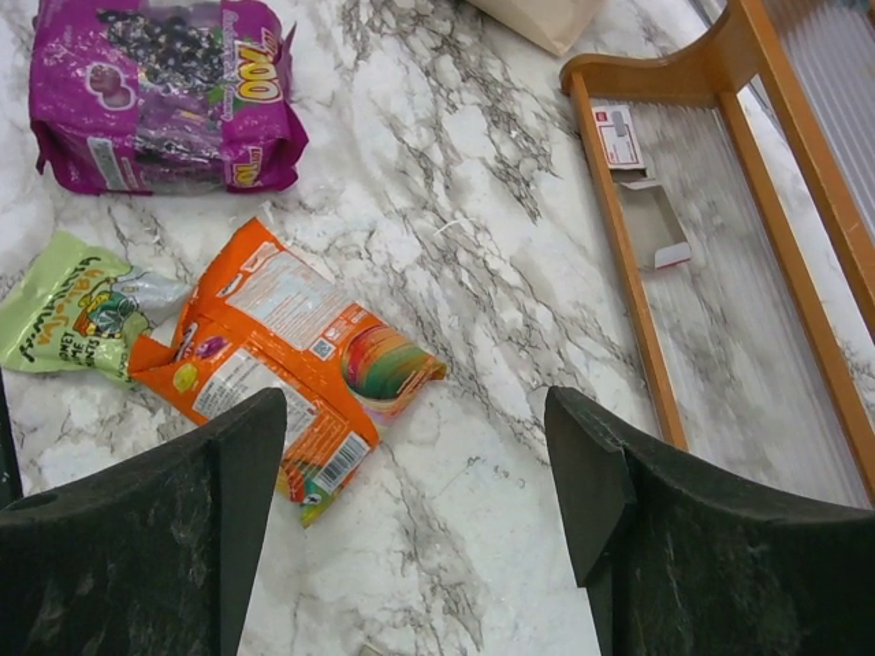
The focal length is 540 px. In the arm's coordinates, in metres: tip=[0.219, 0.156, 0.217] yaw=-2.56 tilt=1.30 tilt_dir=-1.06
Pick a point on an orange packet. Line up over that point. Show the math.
Orange packet: at (274, 350)
Where the gripper would land: (349, 485)
Gap right in the picture ≈ -0.050 m
Gap up in the picture ≈ 0.072 m
Picture right, in the arm's axes = (cos(yaw), sin(yaw)) = (cos(-2.56), sin(-2.56)) = (-0.836, -0.549)
Picture up, in the arm's axes = (-sin(yaw), cos(yaw)) = (0.549, -0.836)
Move = gap right * picture right + gap up * picture up = -0.050 * (-0.836, -0.549) + 0.072 * (0.549, -0.836) = (0.081, -0.033) m
New position = tip + move = (0.219, 0.156) + (0.081, -0.033) = (0.300, 0.123) m
Distance to move = sqrt(0.081^2 + (-0.033)^2) = 0.087 m
Lined up before moving (within 0.02 m)? 0.087 >= 0.02, so no
